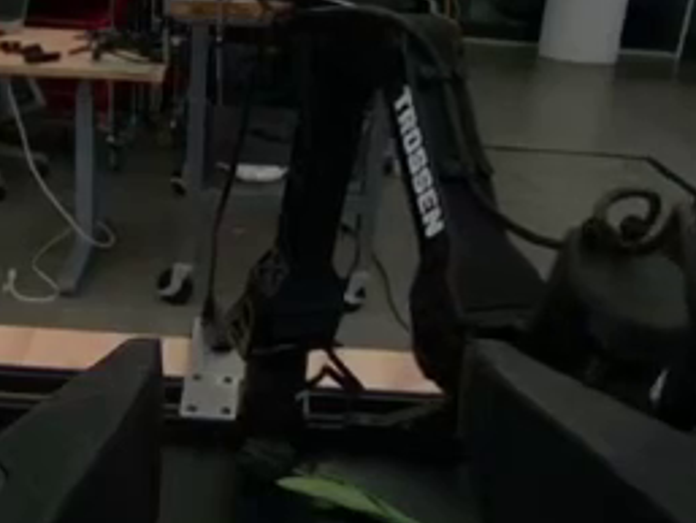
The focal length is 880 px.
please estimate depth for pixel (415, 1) Looks like 60.1 centimeters.
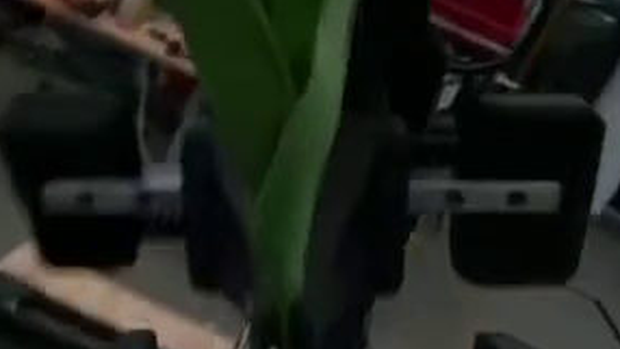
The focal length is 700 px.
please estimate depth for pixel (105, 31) Looks like 280.2 centimeters.
